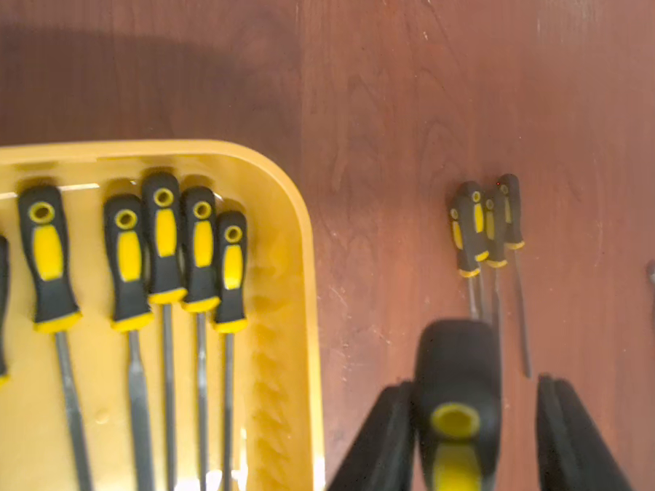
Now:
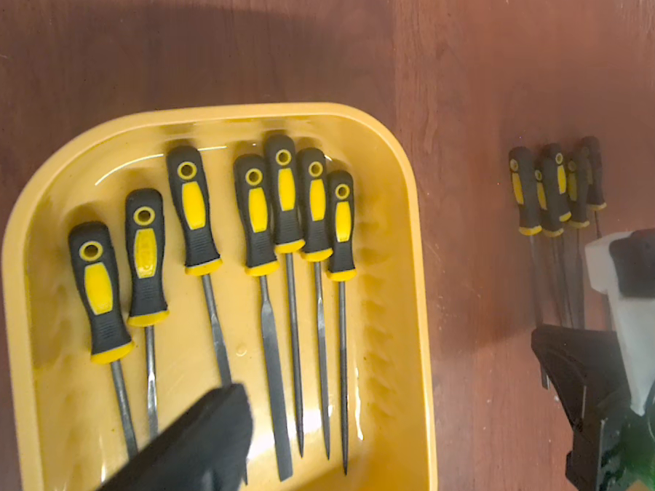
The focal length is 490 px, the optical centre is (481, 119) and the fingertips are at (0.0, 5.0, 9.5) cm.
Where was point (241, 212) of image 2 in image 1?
[110, 258]
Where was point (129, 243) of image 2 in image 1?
out of view
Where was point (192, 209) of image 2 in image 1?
[46, 256]
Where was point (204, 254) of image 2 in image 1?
[59, 308]
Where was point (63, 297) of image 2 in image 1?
out of view
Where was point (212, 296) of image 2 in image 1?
[68, 355]
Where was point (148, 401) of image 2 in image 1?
out of view
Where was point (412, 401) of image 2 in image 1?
[300, 468]
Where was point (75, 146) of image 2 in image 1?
out of view
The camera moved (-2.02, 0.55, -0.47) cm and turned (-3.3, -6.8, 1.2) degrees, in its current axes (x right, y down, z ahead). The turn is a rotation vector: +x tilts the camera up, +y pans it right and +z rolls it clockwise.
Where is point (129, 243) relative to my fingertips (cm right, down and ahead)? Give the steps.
In image 1: out of view, so can't triangulate
Depth by eye ≈ 23.3 cm
Right of the camera ≈ -16.8 cm
Down from the camera ≈ 5.5 cm
Offset = (right, down, depth) - fingertips = (-16.8, 5.5, 23.3) - (0.0, 5.0, 9.5) = (-16.8, 0.5, 13.8) cm
Between the fingers? no
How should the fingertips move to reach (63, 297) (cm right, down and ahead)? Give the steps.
In image 1: out of view, so can't triangulate
Depth by eye ≈ 22.1 cm
Right of the camera ≈ -19.0 cm
Down from the camera ≈ 7.5 cm
Offset = (right, down, depth) - fingertips = (-19.0, 7.5, 22.1) - (0.0, 5.0, 9.5) = (-19.0, 2.5, 12.6) cm
Between the fingers? no
